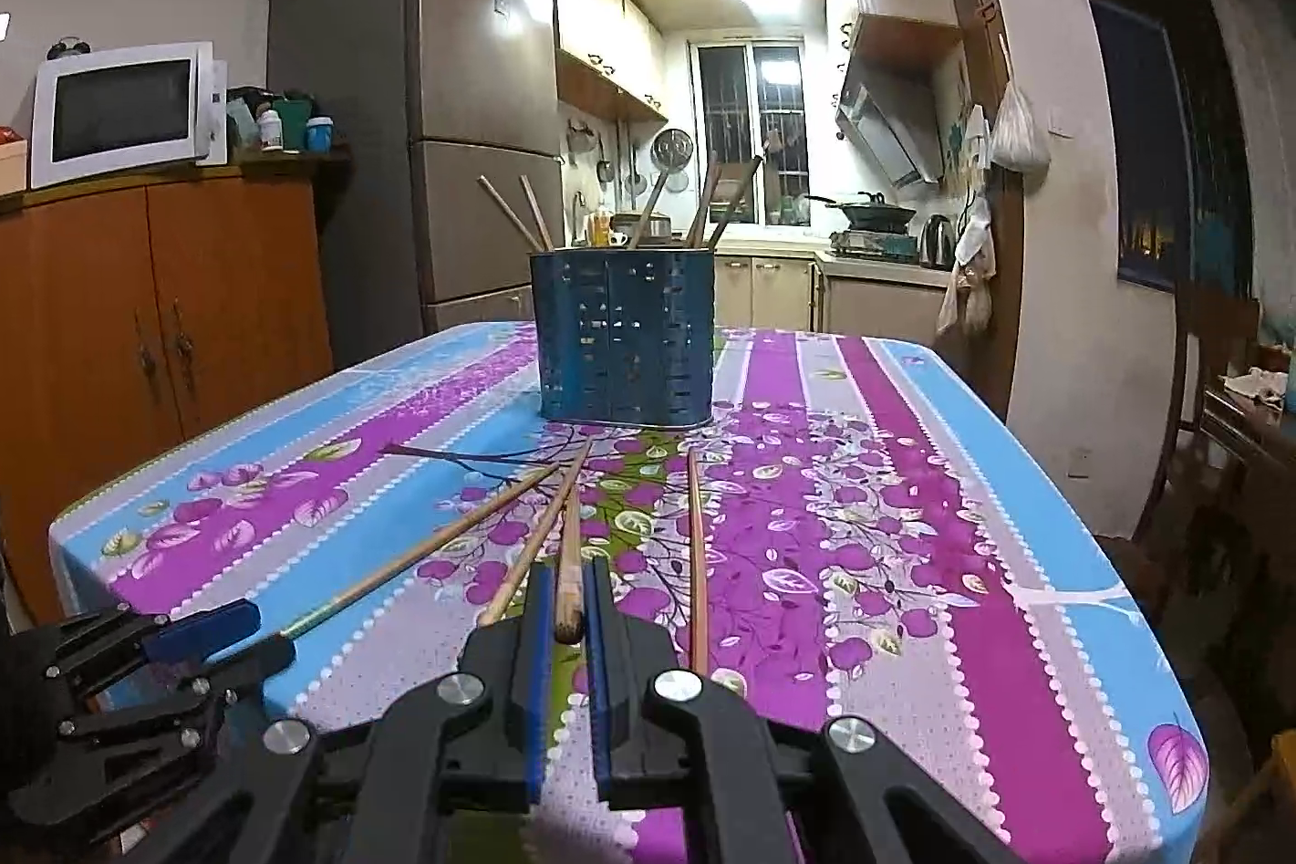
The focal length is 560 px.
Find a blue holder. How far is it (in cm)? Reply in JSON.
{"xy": [624, 321], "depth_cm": 41.5}
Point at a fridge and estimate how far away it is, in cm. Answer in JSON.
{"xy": [421, 37], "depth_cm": 89.2}
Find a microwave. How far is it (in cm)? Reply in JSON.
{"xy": [183, 116], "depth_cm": 67.9}
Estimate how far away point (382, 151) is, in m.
1.033
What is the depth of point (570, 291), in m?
0.422
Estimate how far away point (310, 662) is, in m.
0.210
